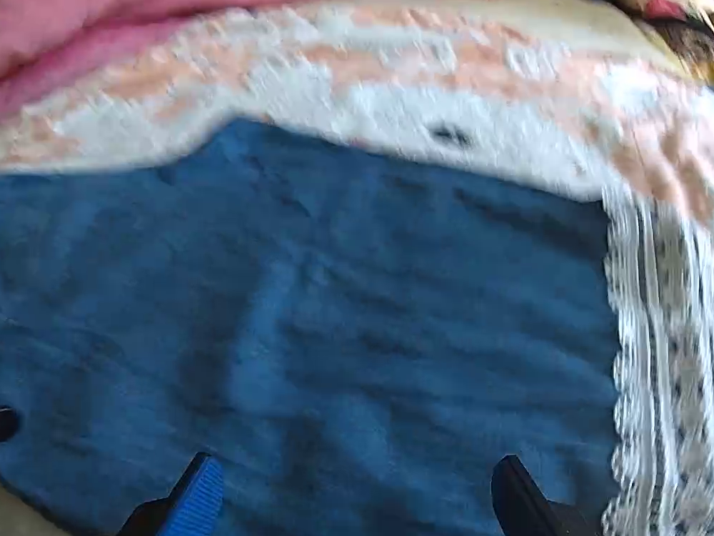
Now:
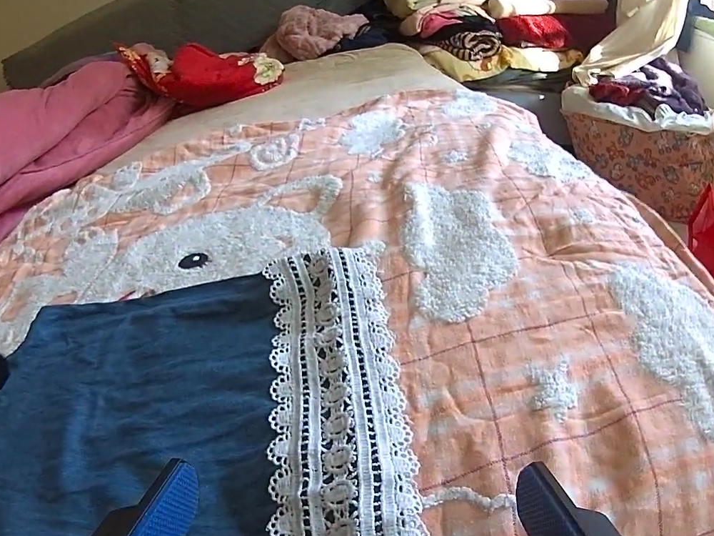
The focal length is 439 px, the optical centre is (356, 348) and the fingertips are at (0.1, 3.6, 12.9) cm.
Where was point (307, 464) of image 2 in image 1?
[658, 502]
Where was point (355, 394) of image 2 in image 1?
[711, 422]
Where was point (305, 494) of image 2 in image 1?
out of view
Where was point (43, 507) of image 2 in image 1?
[178, 415]
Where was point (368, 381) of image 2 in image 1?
out of view
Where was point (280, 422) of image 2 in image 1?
[626, 425]
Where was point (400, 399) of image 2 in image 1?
out of view
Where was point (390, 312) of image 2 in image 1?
out of view
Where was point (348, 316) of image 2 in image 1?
[700, 313]
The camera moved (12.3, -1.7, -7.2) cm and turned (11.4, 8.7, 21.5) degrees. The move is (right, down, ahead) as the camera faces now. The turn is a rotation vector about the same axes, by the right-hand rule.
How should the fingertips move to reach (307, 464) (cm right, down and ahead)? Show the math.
Match in image 1: (658, 502)
Lens distortion: too large to triangulate
Depth by eye: about 19.5 cm
Right of the camera: about -2.3 cm
Down from the camera: about 5.3 cm
Offset = (right, down, depth) - fingertips = (-2.3, 5.3, 19.5) - (0.1, 3.6, 12.9) = (-2.4, 1.7, 6.6) cm
Between the fingers? no
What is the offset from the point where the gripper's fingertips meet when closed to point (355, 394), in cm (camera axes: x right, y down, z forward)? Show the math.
Match in image 1: (711, 422)
Lens distortion: too large to triangulate
Depth by eye: about 21.4 cm
Right of the camera = (x - centre x) * depth / focal length = (355 - 356) * 21.4 / 439 = 0.0 cm
Down from the camera = (y - centre y) * depth / focal length = (394 - 348) * 21.4 / 439 = 2.2 cm
Offset = (right, down, depth) - fingertips = (0.0, 2.2, 21.4) - (0.1, 3.6, 12.9) = (-0.1, -1.4, 8.5) cm
Between the fingers? no
